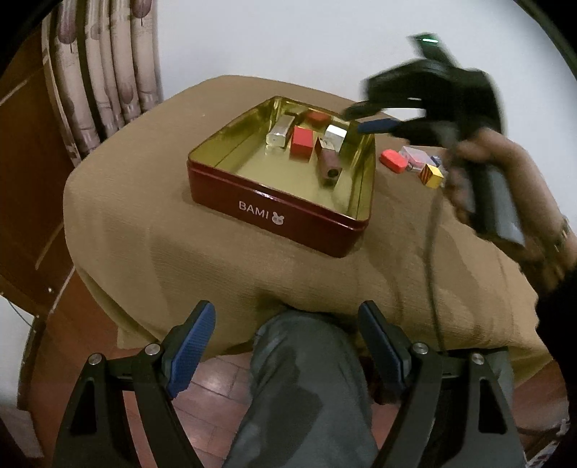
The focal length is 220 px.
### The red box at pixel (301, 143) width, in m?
0.031 meters

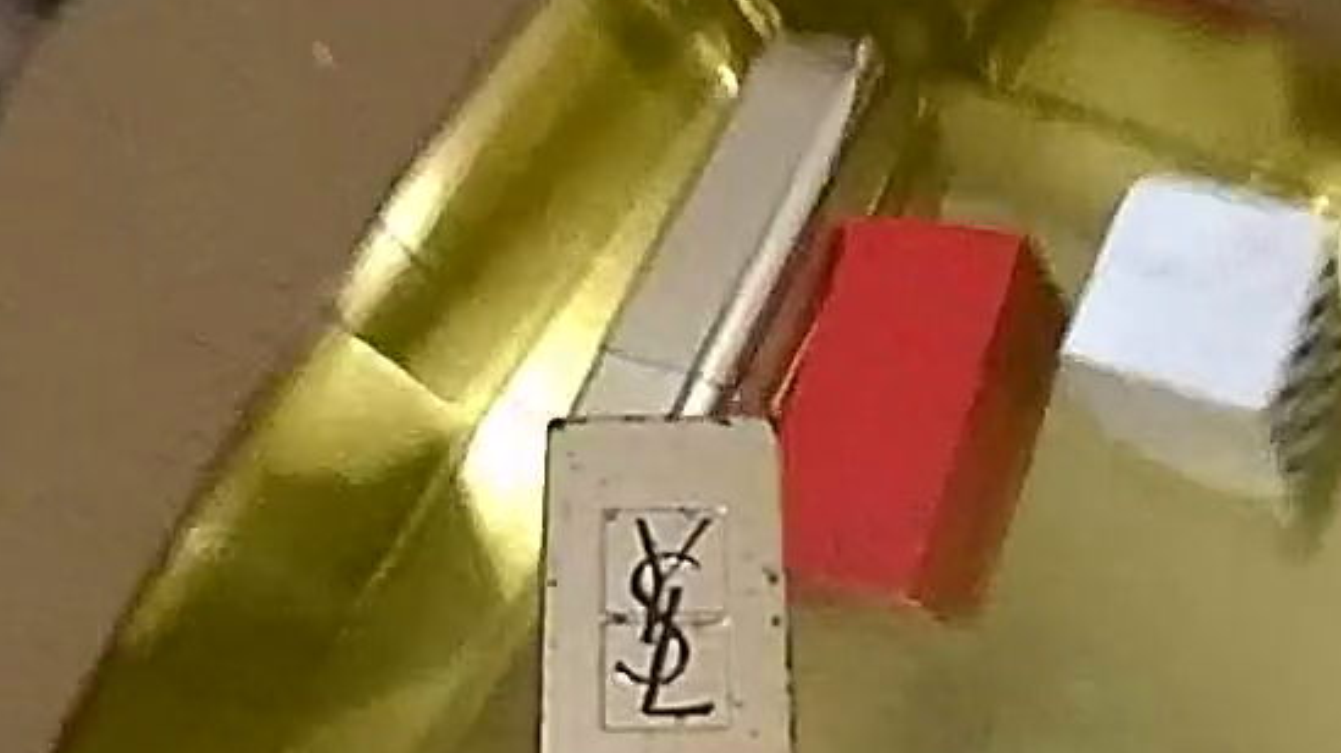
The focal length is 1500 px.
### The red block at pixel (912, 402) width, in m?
0.040 meters

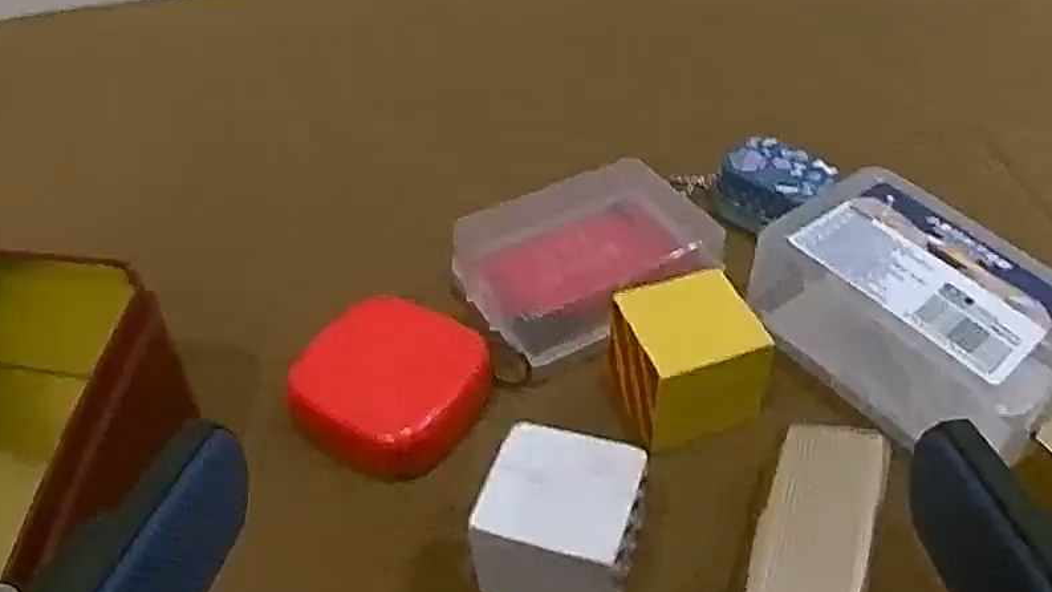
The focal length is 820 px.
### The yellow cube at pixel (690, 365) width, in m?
0.042 meters

